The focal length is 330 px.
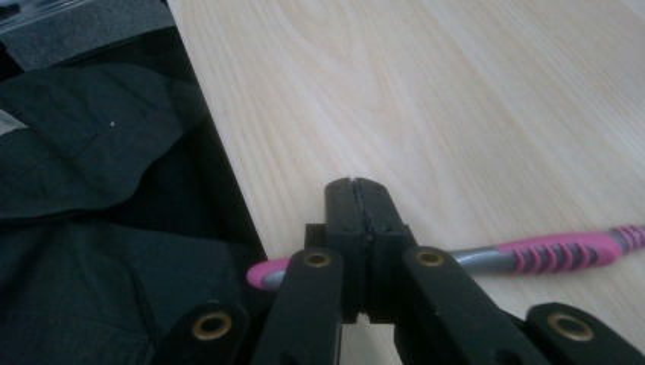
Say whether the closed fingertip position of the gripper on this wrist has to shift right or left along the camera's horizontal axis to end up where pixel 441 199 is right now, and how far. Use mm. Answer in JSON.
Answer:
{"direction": "right", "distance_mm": 36}

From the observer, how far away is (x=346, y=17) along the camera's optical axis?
15.3cm

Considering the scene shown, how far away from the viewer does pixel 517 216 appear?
0.12m

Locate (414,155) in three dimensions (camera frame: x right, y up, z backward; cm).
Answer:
(3.6, 1.0, -12.9)

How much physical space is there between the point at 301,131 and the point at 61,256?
0.17 meters

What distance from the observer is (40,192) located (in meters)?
0.21

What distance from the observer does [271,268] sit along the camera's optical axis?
0.09m

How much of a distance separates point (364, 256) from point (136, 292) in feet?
0.56

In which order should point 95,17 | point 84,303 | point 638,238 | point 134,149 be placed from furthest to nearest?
point 95,17, point 134,149, point 84,303, point 638,238

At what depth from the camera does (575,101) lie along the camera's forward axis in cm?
13.5

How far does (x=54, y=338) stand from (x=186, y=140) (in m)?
0.14

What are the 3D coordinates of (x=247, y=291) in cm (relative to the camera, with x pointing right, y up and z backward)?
(-4.3, -6.3, -19.2)

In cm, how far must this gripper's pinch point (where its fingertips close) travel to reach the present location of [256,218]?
3.5

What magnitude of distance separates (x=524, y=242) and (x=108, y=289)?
21.2cm

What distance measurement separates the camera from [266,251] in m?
0.12

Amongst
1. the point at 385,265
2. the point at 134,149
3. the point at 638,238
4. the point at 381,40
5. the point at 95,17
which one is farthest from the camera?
the point at 95,17

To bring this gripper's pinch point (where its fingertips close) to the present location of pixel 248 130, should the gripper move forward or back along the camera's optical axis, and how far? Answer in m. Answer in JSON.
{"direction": "forward", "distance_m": 0.022}

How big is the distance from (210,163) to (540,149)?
0.19 meters

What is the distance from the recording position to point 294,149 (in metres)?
0.13

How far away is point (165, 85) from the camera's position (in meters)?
0.27

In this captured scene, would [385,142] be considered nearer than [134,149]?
Yes

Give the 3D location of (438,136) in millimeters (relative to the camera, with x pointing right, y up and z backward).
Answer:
(47, 18, -132)

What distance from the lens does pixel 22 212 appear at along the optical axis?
20.3 cm

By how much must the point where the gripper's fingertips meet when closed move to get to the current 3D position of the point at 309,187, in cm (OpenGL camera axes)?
(-1.3, 0.4, -1.3)

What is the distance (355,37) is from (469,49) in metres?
0.05

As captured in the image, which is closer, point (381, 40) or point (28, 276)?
point (381, 40)
